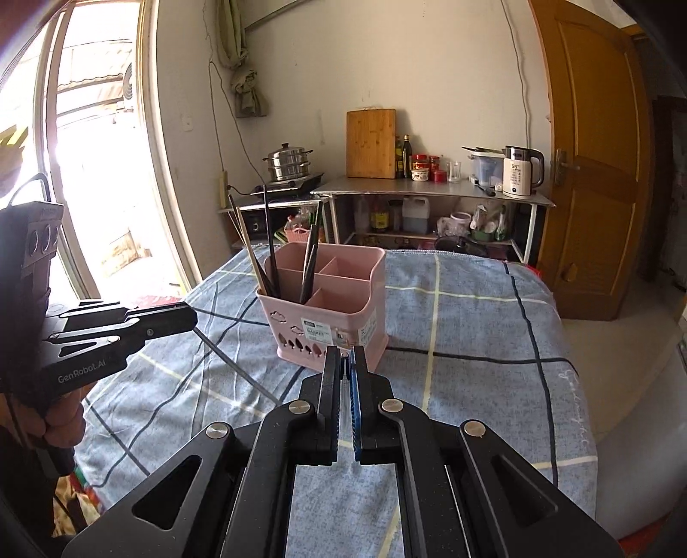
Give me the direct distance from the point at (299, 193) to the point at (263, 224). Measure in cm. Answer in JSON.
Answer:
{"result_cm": 34.3}
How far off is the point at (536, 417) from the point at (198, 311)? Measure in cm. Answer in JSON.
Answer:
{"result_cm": 59.5}
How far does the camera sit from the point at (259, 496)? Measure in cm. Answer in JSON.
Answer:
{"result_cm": 4.4}
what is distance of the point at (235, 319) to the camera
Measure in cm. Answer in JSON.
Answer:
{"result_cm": 45.7}
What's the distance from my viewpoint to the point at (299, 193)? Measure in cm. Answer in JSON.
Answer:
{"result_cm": 136.5}
